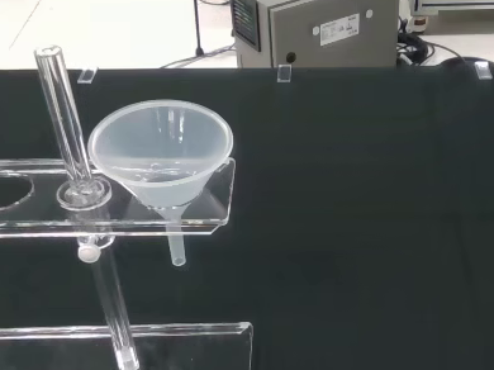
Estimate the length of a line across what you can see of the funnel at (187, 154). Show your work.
Actual span ≈ 7.6 cm
Edge pixels: (136, 197), (227, 123)
Apparent span = √((227 - 136)² + (197 - 123)²) = 117 px
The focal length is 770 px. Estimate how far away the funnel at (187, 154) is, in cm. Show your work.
Depth = focal length × actual span / apparent span = 770 × 7.6 / 117 = 50.0 cm
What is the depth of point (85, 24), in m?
2.841
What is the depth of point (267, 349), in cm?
66.3
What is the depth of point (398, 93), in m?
1.007
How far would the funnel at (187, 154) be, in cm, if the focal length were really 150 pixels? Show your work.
Depth = focal length × actual span / apparent span = 150 × 7.6 / 117 = 9.7 cm
